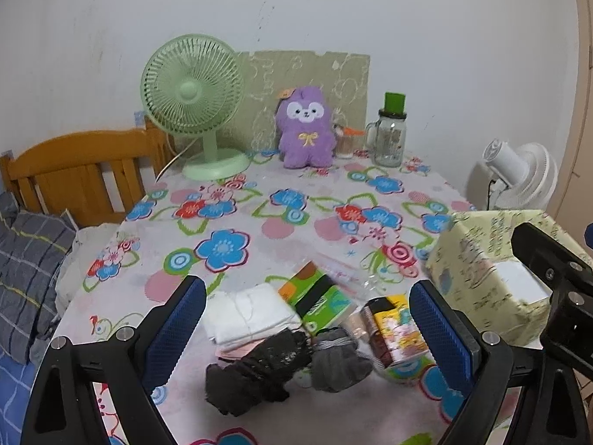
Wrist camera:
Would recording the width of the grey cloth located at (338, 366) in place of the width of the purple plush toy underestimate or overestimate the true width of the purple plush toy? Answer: underestimate
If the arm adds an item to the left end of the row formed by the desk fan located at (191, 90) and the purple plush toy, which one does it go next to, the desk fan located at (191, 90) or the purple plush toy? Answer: the desk fan
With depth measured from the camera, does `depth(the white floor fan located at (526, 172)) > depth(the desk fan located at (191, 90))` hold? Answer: yes
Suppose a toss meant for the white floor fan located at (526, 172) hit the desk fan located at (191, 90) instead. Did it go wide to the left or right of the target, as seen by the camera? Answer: left
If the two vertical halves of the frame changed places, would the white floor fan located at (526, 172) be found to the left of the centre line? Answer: yes
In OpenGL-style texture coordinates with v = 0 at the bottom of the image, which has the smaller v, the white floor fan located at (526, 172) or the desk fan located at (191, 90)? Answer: the white floor fan
